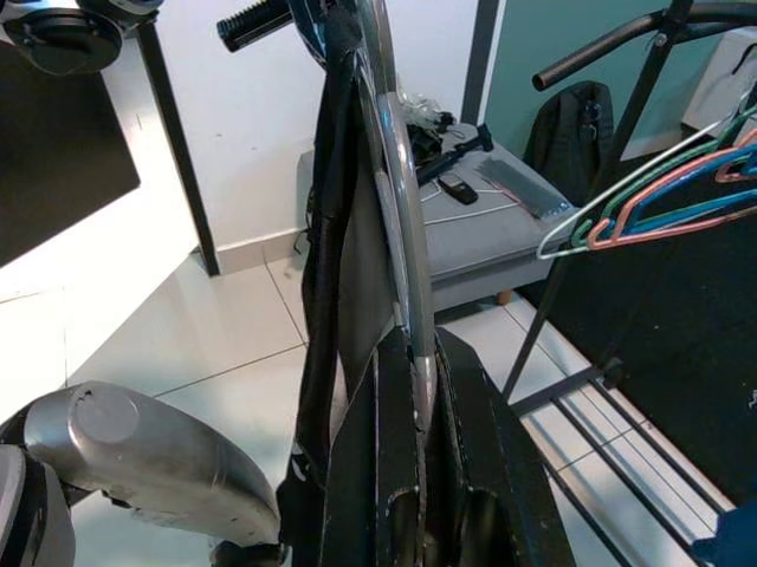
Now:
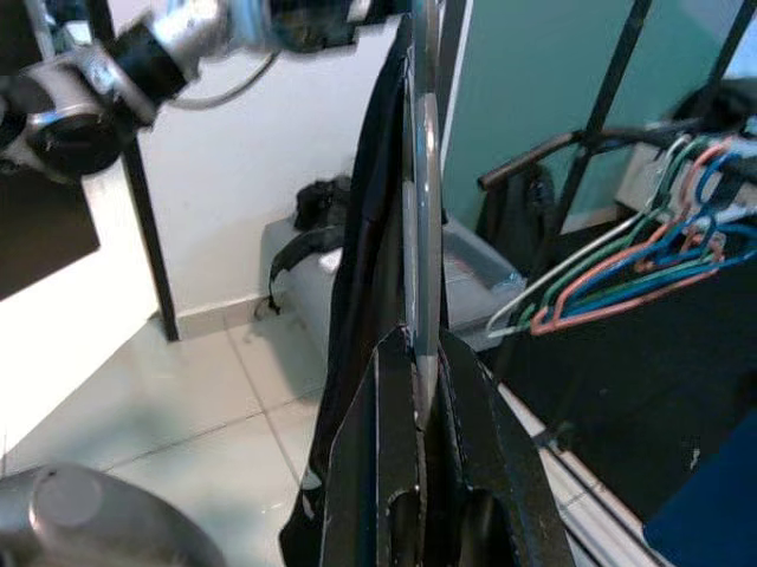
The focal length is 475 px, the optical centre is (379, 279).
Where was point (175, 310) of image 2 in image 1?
[214, 244]
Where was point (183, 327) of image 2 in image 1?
[223, 262]
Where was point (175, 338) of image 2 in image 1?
[216, 272]
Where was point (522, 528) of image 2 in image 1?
on the gripper
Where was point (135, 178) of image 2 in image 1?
[165, 107]
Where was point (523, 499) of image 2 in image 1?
on the gripper
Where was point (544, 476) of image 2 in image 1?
on the gripper
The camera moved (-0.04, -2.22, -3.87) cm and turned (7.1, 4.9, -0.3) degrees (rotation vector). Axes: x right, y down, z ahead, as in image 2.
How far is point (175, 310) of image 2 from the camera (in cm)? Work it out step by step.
Same point in image 1: (214, 244)
Lens distortion: small
Without the rotation = (214, 244) rotated by (-7.1, -4.9, 0.3) degrees = (167, 302)
Parallax in x = 167 − 175 = -8 px, too small to triangulate
Depth by eye ≈ 121.9 cm
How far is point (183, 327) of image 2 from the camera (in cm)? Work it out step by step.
Same point in image 1: (223, 262)
Lens distortion: small
Without the rotation = (223, 262) rotated by (-7.1, -4.9, 0.3) degrees = (176, 320)
Parallax in x = 176 − 183 = -7 px, too small to triangulate
Depth by eye ≈ 122.8 cm
